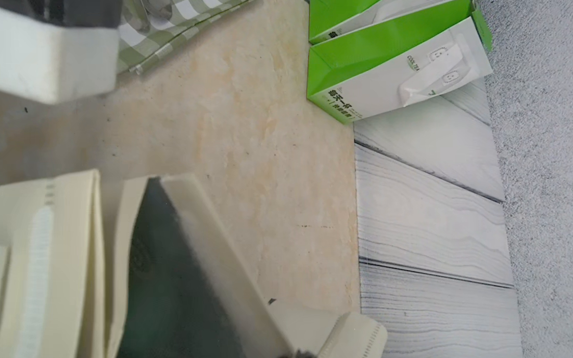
1. Measure the straight-line distance from the surface at <526, 357> to the surface at <292, 10>. Answer in centimeters. Roughly is fine. Say it as you would aloud.
sixty-one centimetres
2. The surface at <75, 221> closer than 6 centimetres to the lens? (yes/no)
no
3. Does the gap between the lens and the surface at <526, 357> exceed 70 centimetres? (yes/no)
no
